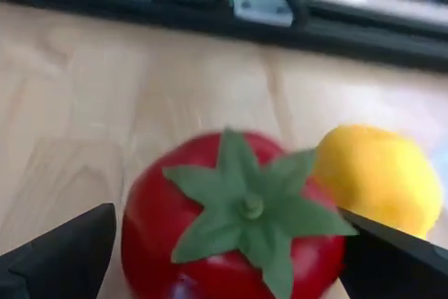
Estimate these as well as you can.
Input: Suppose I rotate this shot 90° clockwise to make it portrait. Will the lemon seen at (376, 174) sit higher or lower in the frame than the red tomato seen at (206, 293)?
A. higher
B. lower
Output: B
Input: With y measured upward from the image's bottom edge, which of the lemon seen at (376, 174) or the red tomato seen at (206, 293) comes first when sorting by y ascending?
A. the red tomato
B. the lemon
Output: A
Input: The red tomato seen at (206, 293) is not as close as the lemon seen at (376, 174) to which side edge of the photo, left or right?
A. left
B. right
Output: B
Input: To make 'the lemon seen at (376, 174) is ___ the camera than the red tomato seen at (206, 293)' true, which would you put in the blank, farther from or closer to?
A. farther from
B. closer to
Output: A
